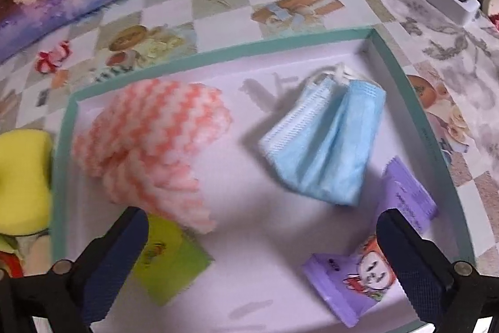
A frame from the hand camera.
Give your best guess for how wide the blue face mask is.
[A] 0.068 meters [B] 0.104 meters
A

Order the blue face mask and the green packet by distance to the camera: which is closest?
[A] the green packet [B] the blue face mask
A

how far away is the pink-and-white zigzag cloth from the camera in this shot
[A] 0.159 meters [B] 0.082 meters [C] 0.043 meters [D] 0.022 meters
A

